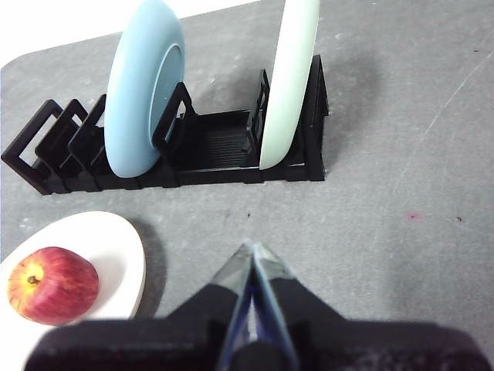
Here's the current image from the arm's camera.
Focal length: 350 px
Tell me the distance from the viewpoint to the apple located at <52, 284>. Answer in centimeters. 31.4 cm
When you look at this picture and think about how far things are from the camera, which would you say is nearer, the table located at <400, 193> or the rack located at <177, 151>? The table
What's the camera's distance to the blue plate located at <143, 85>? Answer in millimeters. 327 mm
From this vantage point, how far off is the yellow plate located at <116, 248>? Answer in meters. 0.392 m
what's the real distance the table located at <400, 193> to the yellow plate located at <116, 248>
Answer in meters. 0.310 m
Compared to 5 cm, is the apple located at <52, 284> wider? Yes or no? Yes
